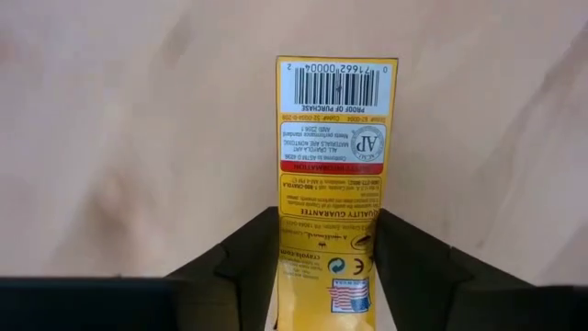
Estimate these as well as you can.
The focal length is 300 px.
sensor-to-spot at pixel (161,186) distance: 140 mm
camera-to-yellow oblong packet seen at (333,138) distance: 91 mm
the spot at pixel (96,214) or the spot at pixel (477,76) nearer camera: The spot at pixel (477,76)
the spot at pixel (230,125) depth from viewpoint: 134 mm
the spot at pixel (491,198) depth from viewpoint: 127 mm
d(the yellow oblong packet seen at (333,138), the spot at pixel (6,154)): 164 mm
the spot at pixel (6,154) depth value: 146 mm
